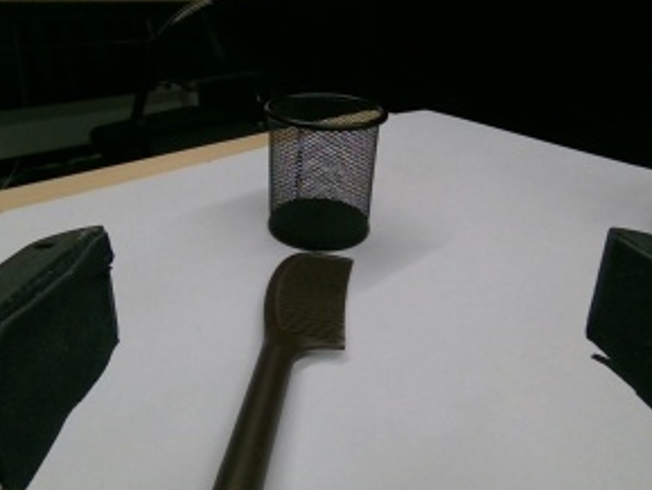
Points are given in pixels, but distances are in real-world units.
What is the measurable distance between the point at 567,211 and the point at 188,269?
0.35 m

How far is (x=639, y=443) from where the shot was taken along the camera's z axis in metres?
0.23

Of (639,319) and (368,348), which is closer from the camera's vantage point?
(639,319)

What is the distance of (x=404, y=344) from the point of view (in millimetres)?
287

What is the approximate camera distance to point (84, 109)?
161.3 centimetres

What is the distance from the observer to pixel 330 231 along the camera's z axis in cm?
36.8

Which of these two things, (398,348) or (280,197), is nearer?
(398,348)

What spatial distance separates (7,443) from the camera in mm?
63

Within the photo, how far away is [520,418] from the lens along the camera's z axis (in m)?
0.24

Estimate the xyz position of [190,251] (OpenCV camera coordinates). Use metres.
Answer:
(-0.101, 0.005, 0.363)

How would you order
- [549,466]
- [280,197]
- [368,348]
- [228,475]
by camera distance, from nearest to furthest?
[228,475] → [549,466] → [368,348] → [280,197]

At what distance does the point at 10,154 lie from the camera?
1554 millimetres

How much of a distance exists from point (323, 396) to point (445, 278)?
0.471 feet

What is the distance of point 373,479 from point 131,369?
0.14 meters

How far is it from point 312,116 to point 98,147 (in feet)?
3.48

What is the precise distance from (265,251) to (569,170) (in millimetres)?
394

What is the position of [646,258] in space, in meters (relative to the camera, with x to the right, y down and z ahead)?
(0.052, 0.002, 0.079)

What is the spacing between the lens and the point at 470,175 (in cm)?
53.5

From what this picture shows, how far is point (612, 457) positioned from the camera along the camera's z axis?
0.746ft

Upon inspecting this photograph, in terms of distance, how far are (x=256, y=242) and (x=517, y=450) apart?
0.756ft

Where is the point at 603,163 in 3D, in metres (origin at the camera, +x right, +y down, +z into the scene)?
(0.338, -0.099, 0.598)

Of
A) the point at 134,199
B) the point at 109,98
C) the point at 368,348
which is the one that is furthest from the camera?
the point at 109,98

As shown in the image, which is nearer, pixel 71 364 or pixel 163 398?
pixel 71 364
